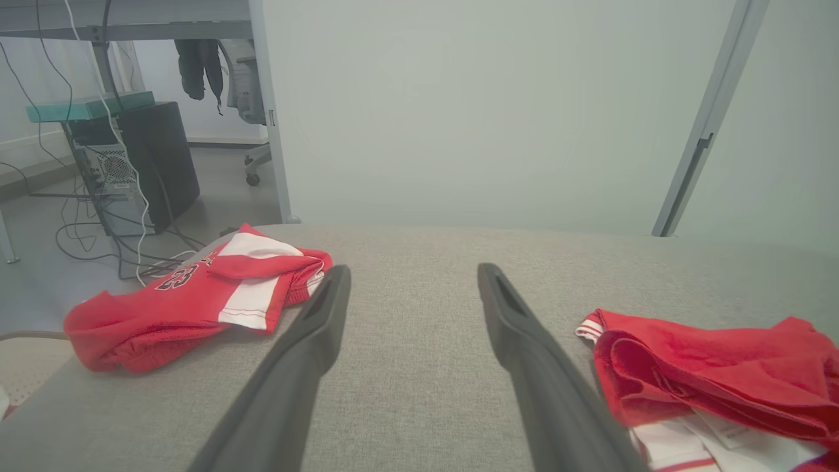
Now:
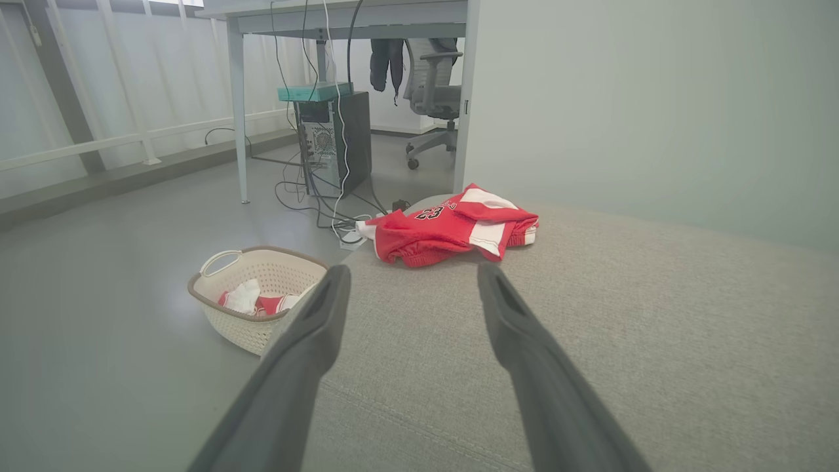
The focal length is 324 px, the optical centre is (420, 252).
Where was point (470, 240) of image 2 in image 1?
[221, 315]
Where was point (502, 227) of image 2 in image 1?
[274, 283]
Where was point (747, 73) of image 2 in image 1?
[534, 74]
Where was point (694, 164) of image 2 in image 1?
[505, 163]
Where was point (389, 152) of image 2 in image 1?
[226, 167]
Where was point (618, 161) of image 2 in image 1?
[440, 166]
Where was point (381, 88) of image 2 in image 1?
[199, 95]
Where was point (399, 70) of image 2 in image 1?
[217, 75]
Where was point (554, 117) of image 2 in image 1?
[370, 125]
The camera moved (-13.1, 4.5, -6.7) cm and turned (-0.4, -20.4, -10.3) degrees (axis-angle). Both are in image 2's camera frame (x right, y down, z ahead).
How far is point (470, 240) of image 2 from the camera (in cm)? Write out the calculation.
In image 1: (221, 315)
Lens distortion: small
Corrected for the turn = (221, 315) rotated by (0.4, 20.4, 10.3) degrees = (349, 282)
Disparity in x = 349 - 470 = -121 px
Pixels from centre = 349 - 420 = -71 px
Depth = (focal length * move right - pixels from centre * move ahead) / disparity = (324 * (-13.1) - (-71) * (-6.7)) / (-121) = (-4244.4 - 475.7) / (-121) = -4720.1 / (-121) = 39.0 cm
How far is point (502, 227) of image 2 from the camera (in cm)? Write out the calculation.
In image 1: (274, 283)
Lens distortion: small
Corrected for the turn = (274, 283) rotated by (0.4, 20.4, 10.3) degrees = (395, 264)
Disparity in x = 395 - 502 = -107 px
Pixels from centre = 395 - 420 = -25 px
Depth = (focal length * move right - pixels from centre * move ahead) / disparity = (324 * (-13.1) - (-25) * (-6.7)) / (-107) = (-4244.4 - 167.5) / (-107) = -4411.9 / (-107) = 41.2 cm
